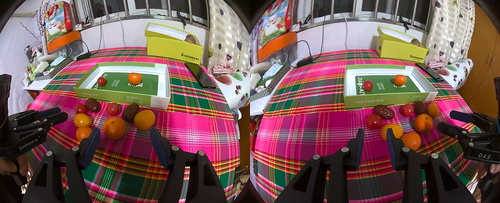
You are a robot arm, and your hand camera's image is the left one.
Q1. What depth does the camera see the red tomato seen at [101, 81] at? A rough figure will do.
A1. 26 centimetres

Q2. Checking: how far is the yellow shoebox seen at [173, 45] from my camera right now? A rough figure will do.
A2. 32 centimetres

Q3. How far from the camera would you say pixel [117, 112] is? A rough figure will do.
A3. 19 centimetres

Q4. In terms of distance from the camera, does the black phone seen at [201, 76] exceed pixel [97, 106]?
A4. yes

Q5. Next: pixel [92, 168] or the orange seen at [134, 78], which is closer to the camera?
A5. pixel [92, 168]

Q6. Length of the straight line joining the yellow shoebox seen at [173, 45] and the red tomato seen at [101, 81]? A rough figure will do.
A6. 35 centimetres

